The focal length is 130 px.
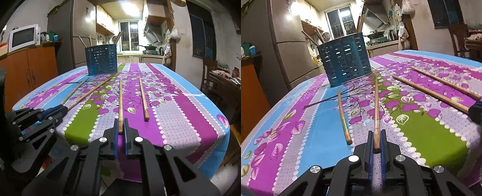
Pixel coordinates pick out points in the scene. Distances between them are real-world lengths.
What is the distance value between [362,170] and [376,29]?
11.046ft

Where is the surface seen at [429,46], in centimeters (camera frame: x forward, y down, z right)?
(143.9, -71.4, 91.9)

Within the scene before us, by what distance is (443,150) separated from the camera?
89 millimetres

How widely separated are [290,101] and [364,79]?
0.981 feet

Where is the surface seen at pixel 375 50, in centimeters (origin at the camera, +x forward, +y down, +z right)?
(171.5, -67.6, 19.2)

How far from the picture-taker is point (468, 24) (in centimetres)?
126.3

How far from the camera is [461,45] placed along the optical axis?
135.8cm

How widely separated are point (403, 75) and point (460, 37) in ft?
6.36

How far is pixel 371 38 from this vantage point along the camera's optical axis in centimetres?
227.5

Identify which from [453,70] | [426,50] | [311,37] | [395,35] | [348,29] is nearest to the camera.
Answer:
[453,70]

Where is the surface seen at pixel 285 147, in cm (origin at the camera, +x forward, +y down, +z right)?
(17.1, 8.0, -13.1)

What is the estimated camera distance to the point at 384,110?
185 millimetres

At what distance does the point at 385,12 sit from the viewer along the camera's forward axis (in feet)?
6.64

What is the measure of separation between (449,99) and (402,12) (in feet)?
5.22

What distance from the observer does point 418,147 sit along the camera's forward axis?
10.5 centimetres

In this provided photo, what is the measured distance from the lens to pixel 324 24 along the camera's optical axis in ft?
10.32

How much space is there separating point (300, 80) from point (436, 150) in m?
1.15

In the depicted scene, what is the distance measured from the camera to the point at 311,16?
7.466 feet

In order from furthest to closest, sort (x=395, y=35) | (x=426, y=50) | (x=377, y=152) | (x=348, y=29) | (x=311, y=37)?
(x=348, y=29) > (x=311, y=37) > (x=395, y=35) > (x=426, y=50) > (x=377, y=152)

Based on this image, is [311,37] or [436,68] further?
[311,37]

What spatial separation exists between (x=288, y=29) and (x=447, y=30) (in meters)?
2.06

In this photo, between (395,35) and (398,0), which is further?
(395,35)

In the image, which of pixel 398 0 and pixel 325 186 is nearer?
pixel 325 186
